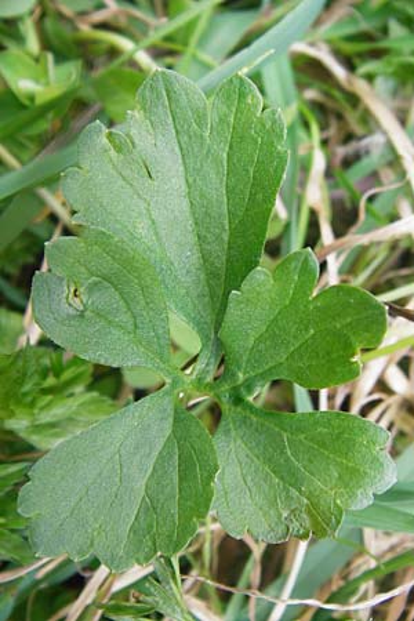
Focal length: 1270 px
Q: depth of the basal leaf at column 185, row 186
[A] 16.7 cm
[B] 4.5 cm
[C] 2.4 cm
[D] 8.7 cm
A: [A]
Q: What's the length of the vector from the basal leaf at column 185, row 186 to the point at column 178, row 272 in cm?
A: 1.1 cm
Q: Does the point at column 73, row 269 fall at a range of less than 20 cm from the camera?
[A] No
[B] Yes
A: [B]
